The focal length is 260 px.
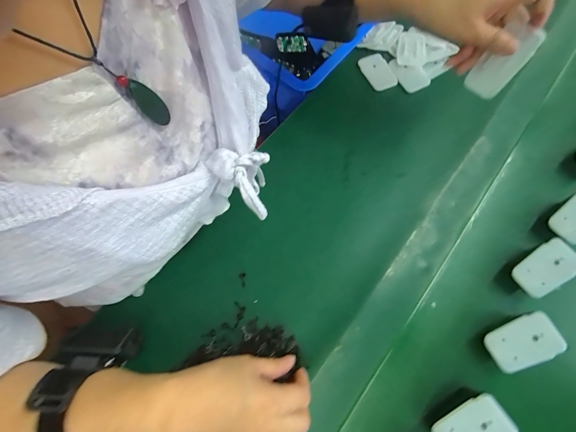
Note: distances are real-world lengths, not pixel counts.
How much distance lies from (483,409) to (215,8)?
1.365 ft

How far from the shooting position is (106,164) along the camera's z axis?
0.551 ft

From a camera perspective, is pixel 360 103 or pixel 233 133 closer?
pixel 233 133

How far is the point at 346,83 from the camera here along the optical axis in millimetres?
462

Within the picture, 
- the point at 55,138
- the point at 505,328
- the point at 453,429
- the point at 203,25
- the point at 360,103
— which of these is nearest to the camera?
the point at 55,138

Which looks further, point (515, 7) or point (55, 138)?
point (515, 7)

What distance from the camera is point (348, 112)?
479 mm

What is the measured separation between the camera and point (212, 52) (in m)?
0.20

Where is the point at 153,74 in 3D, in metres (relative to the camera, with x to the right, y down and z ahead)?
(-0.092, -0.097, 0.179)

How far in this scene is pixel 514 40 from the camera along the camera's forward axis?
0.894 ft

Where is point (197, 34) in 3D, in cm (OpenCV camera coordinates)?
(-6.7, -13.3, 19.3)

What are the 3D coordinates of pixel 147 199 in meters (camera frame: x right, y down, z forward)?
(-0.097, -0.011, 0.182)

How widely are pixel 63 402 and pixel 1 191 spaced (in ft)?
0.59

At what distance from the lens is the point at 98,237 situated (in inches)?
6.76

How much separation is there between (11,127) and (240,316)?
0.26m

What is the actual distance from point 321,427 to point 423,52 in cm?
55.2

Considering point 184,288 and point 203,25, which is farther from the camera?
point 184,288

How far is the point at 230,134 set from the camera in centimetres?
22.0

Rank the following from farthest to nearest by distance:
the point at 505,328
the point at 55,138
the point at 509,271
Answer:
the point at 509,271 > the point at 505,328 > the point at 55,138

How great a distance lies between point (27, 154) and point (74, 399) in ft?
0.64

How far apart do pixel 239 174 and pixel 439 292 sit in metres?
0.31

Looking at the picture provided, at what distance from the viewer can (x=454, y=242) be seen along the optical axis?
34.6 cm

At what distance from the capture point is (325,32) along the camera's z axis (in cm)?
32.8
